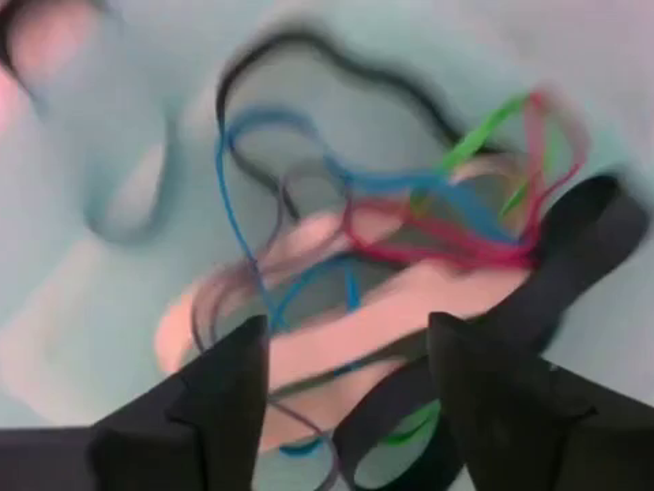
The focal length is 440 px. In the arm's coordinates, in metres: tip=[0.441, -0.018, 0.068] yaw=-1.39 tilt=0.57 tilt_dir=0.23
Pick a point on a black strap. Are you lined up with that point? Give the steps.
Black strap: pixel (402, 393)
Where the gripper would land: (340, 332)
Offset right in the picture ≈ 0.020 m
Offset up in the picture ≈ -0.020 m
Picture right, in the arm's axes = (cos(yaw), sin(yaw)) = (cos(-1.39), sin(-1.39)) = (0.180, -0.984)
Picture up, in the arm's axes = (-sin(yaw), cos(yaw)) = (0.984, 0.180)
Move = offset right × picture right + offset up × picture up = 0.020 × (0.180, -0.984) + (-0.020) × (0.984, 0.180) = (-0.016, -0.023) m
Target = tip + move = (0.441, -0.018) + (-0.016, -0.023) = (0.425, -0.041) m
Distance to move = √((-0.016)² + (-0.023)²) = 0.028 m
Lined up (within 0.02 m)? 0.028 ≥ 0.02, so no
